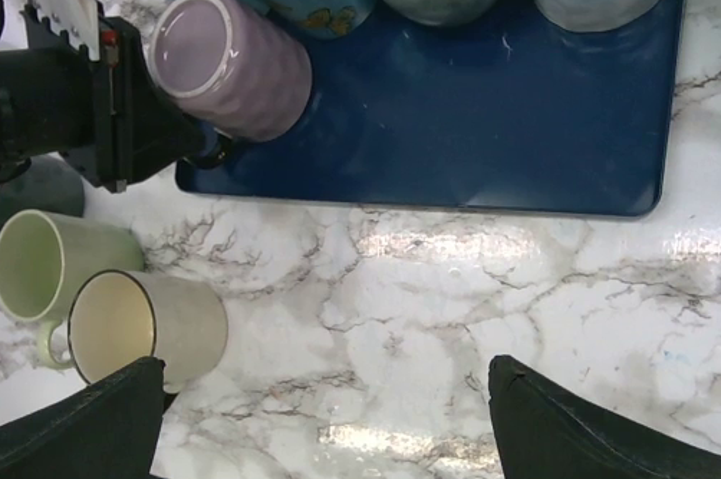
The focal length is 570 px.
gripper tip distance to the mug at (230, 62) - 11.0 in
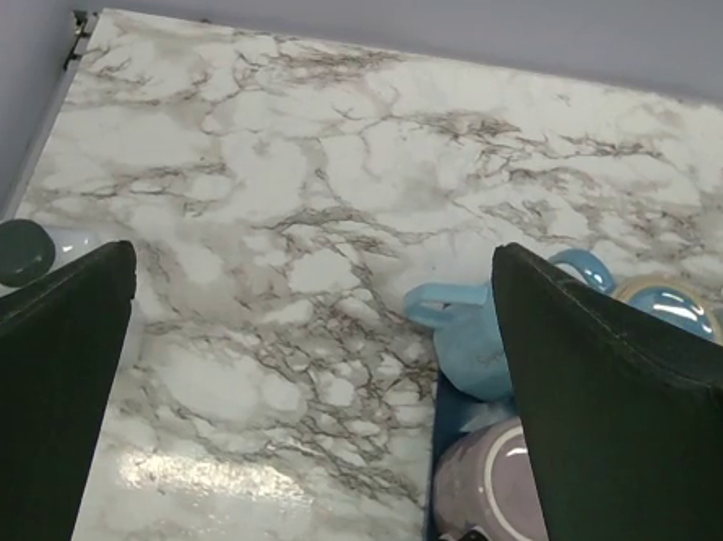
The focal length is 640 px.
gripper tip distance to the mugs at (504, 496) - 12.1 in
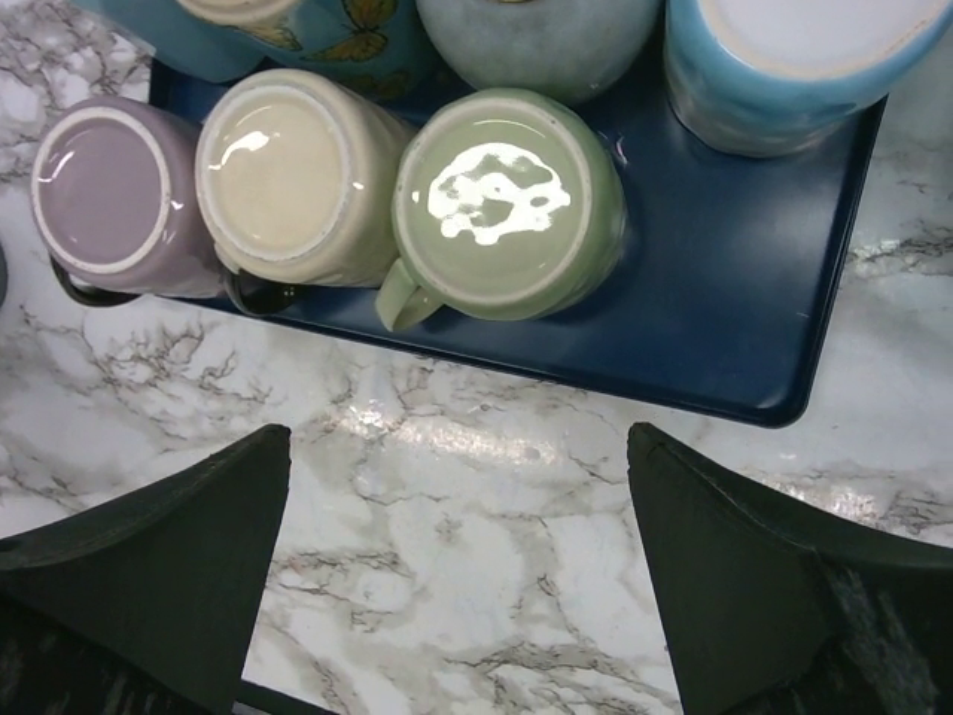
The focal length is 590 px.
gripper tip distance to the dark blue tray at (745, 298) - 7.1 in
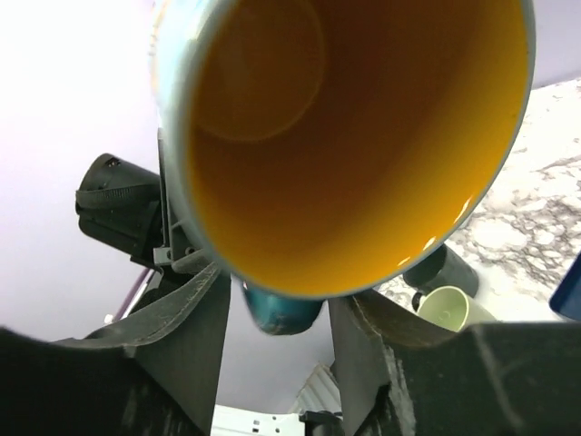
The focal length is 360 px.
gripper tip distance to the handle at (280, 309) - 1.3 in
